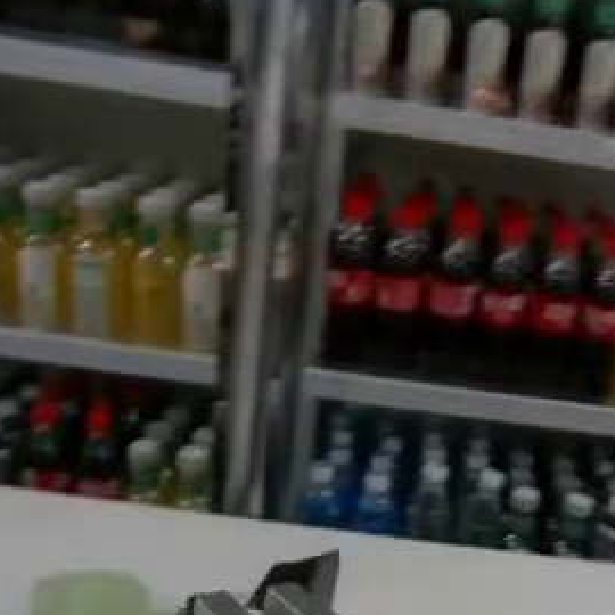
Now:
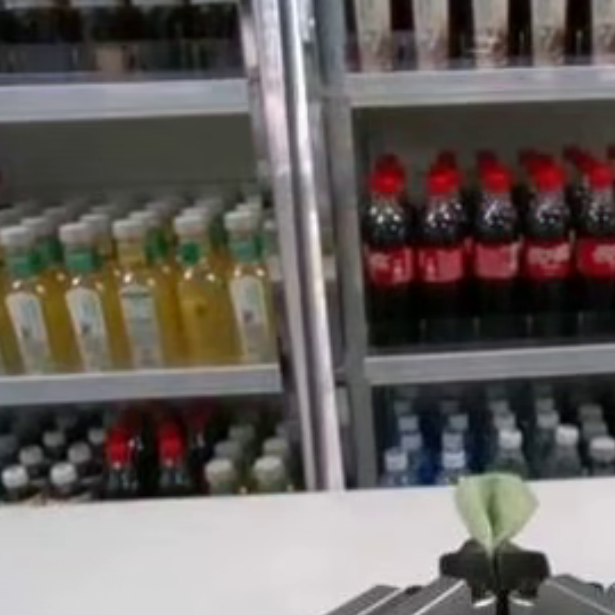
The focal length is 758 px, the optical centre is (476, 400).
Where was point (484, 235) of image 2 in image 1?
[442, 272]
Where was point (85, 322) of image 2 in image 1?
[33, 281]
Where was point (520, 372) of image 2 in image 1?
[463, 411]
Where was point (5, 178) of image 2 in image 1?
out of view
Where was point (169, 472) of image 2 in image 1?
[93, 445]
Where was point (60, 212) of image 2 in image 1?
[31, 166]
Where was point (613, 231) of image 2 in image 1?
[570, 292]
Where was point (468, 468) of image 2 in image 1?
[390, 493]
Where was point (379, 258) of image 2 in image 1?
[336, 275]
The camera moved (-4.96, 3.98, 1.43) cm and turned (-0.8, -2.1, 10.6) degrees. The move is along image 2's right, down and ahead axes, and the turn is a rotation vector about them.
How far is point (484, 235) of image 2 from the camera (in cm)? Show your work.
Match in image 1: (442, 272)
Lens distortion: small
Without the rotation = (442, 272) rotated by (0.8, 2.1, -10.6) degrees = (446, 267)
Disparity in x = 446 - 484 = -38 px
Pixels from centre = 446 - 476 = -30 px
Depth = (focal length · move right - pixels from centre · move ahead) / disparity = (758 · (-4.96) - (-30) · 1.43) / (-38) = (-3759.68 - (-42.9)) / (-38) = -3716.78 / (-38) = 97.8 cm
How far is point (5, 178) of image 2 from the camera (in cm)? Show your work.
Match in image 1: out of view, so can't triangulate
Depth by eye ≈ 123.0 cm
